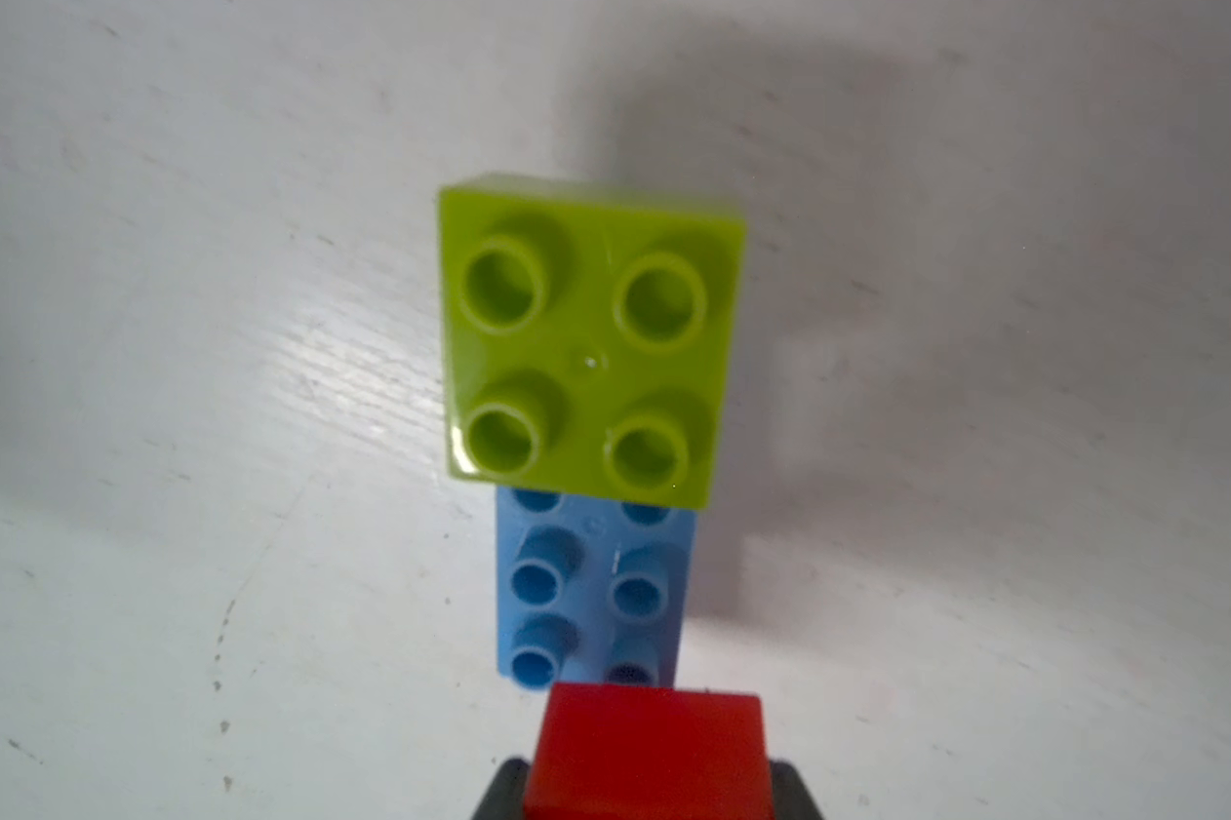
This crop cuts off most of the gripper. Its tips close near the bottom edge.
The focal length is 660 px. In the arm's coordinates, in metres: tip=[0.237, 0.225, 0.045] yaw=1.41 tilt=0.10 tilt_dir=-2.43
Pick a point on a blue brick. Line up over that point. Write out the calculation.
Blue brick: at (593, 558)
Where the gripper would land: (635, 802)
Gap right in the image ≈ -0.008 m
Gap up in the image ≈ 0.028 m
Image right, in the arm's axes = (cos(yaw), sin(yaw)) = (cos(1.41), sin(1.41)) = (0.160, 0.987)
Image up, in the arm's axes = (-sin(yaw), cos(yaw)) = (-0.987, 0.160)
Move = gap right · image right + gap up · image up = -0.008 · (0.160, 0.987) + 0.028 · (-0.987, 0.160) = (-0.029, -0.003) m
Target = tip + move = (0.237, 0.225) + (-0.029, -0.003) = (0.208, 0.222) m
Distance to move = √((-0.029)² + (-0.003)²) = 0.029 m
Lined up before the move (within 0.02 m)? 0.029 ≥ 0.02, so no
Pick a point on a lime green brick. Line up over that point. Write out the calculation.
Lime green brick: at (587, 281)
Where the gripper would land: (635, 802)
Gap right in the image ≈ -0.005 m
Gap up in the image ≈ 0.070 m
Image right, in the arm's axes = (cos(yaw), sin(yaw)) = (cos(1.41), sin(1.41)) = (0.160, 0.987)
Image up, in the arm's axes = (-sin(yaw), cos(yaw)) = (-0.987, 0.160)
Move = gap right · image right + gap up · image up = -0.005 · (0.160, 0.987) + 0.070 · (-0.987, 0.160) = (-0.070, 0.006) m
Target = tip + move = (0.237, 0.225) + (-0.070, 0.006) = (0.167, 0.231) m
Distance to move = √((-0.070)² + 0.006²) = 0.070 m
Lined up before the move (within 0.02 m)? 0.070 ≥ 0.02, so no
